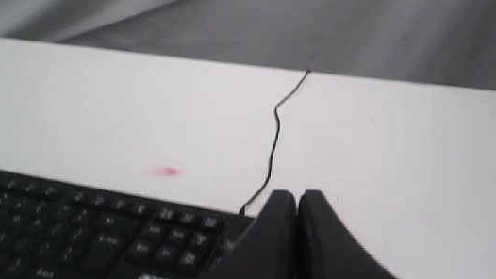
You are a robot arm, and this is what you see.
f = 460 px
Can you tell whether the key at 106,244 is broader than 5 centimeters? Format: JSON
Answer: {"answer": false}
